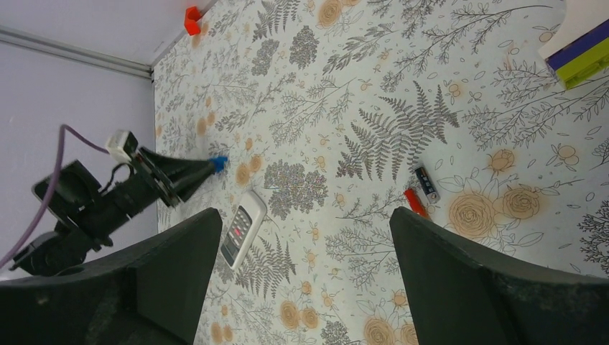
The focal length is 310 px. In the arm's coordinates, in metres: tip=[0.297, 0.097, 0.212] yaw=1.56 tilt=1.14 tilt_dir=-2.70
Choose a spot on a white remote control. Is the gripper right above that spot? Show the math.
White remote control: at (246, 223)
Where the gripper would land: (456, 207)
Offset right in the picture ≈ -0.313 m
Offset up in the picture ≈ -0.028 m
Picture right, in the arm's axes = (cos(yaw), sin(yaw)) = (cos(1.56), sin(1.56)) = (0.011, 1.000)
Picture up, in the arm's axes = (-sin(yaw), cos(yaw)) = (-1.000, 0.011)
Move = offset right × picture right + offset up × picture up = -0.313 × (0.011, 1.000) + (-0.028) × (-1.000, 0.011) = (0.025, -0.313) m
New position = tip + move = (0.297, 0.097) + (0.025, -0.313) = (0.322, -0.216) m
Distance to move = √(0.025² + (-0.313)²) = 0.314 m
Lined up (within 0.02 m)? 0.314 ≥ 0.02, so no
